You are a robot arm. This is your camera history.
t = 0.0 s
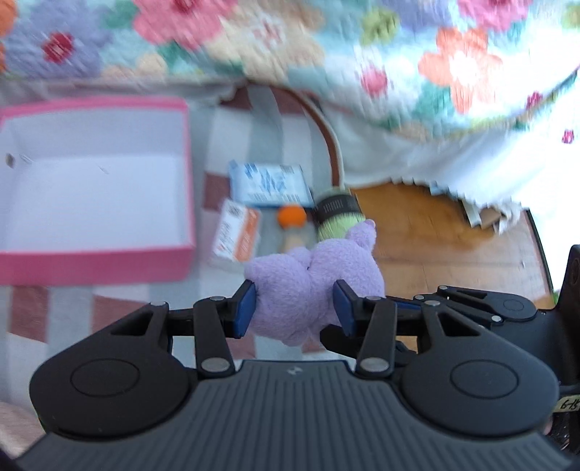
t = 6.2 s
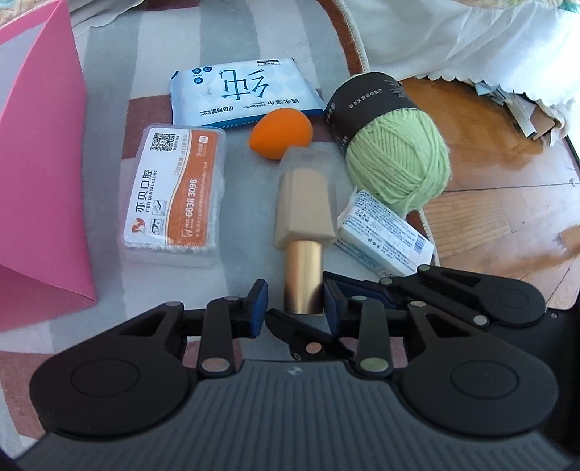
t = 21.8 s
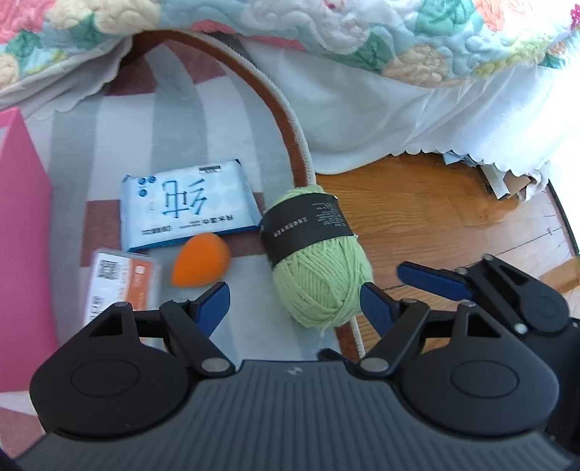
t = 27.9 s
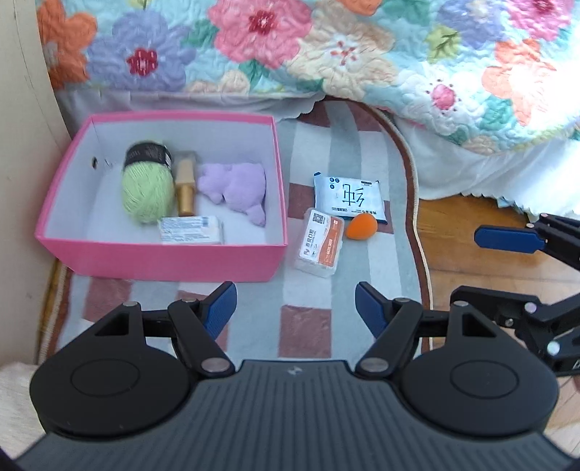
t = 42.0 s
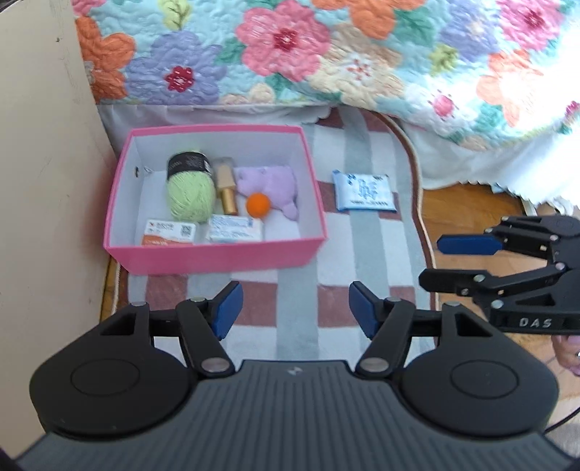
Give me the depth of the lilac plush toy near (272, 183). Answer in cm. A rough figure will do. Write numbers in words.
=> Forty-five centimetres
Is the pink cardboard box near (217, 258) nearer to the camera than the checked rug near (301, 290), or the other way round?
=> The pink cardboard box
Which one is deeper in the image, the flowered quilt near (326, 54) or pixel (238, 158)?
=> Pixel (238, 158)
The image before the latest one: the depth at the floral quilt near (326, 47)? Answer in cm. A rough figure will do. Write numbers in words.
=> Thirty-three centimetres
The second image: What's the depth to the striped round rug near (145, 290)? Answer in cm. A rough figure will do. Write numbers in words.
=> Fifteen centimetres
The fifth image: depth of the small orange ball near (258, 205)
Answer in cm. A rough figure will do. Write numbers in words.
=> Forty-two centimetres
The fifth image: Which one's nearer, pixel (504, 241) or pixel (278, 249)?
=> Pixel (504, 241)
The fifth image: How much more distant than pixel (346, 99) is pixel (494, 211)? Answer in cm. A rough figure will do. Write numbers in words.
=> Twenty-one centimetres
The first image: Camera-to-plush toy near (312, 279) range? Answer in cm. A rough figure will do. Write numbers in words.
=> Fifteen centimetres
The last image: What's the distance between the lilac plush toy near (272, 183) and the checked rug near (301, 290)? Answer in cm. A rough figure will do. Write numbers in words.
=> Eighteen centimetres
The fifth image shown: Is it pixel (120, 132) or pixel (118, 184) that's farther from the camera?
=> Pixel (120, 132)
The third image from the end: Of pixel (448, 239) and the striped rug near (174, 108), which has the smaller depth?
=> The striped rug near (174, 108)
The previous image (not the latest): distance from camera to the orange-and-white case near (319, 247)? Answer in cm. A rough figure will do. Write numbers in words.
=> Thirty-six centimetres
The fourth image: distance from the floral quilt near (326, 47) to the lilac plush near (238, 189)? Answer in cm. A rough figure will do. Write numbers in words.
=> Twenty-five centimetres
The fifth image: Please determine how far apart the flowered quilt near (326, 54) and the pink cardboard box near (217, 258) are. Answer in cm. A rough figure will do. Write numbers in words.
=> Thirty-seven centimetres
